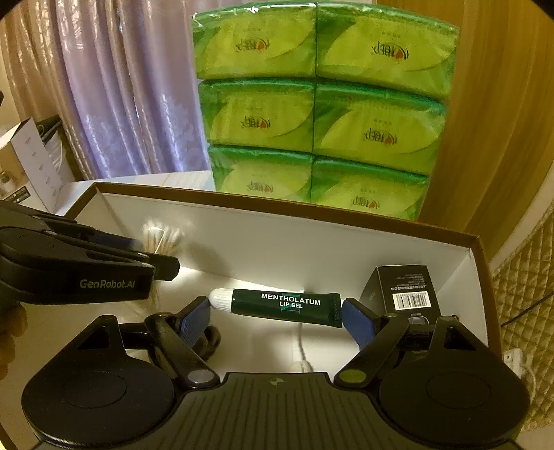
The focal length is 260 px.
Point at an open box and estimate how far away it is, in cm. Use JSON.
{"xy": [346, 222], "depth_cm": 16.6}
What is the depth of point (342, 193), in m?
0.286
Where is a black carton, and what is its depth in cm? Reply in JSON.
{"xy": [402, 287], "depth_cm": 16.3}
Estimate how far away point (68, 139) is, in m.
1.044
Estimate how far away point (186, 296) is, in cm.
25.3
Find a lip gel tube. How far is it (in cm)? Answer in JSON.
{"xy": [284, 305], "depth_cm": 13.5}
